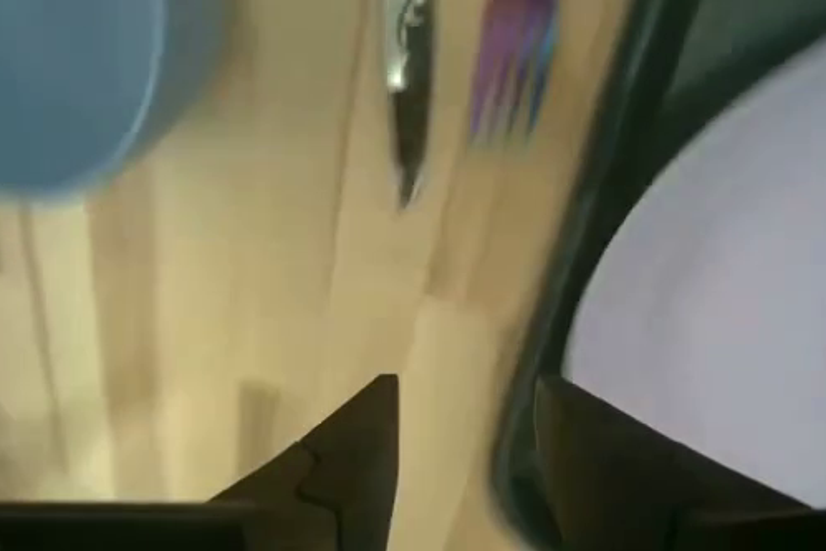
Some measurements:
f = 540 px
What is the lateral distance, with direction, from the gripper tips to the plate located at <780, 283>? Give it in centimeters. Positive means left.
-12.3

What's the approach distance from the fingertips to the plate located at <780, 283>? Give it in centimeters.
8.9

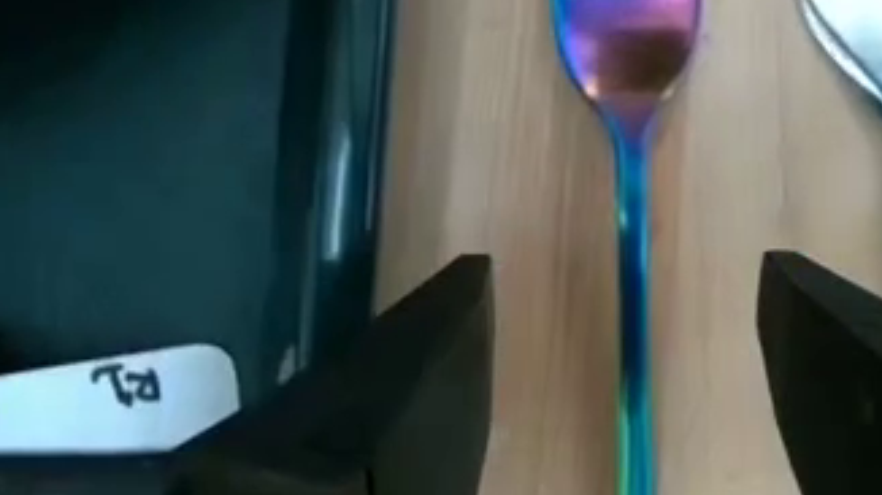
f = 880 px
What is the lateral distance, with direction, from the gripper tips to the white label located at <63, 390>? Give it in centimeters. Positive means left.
8.5

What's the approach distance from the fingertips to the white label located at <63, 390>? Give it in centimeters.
1.5

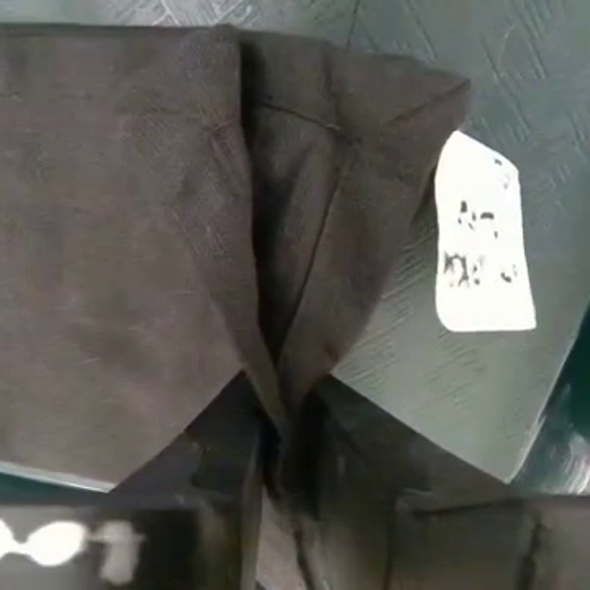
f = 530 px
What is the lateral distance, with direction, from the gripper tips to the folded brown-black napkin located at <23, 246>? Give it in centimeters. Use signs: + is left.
6.5

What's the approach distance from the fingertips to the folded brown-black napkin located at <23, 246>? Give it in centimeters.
3.5

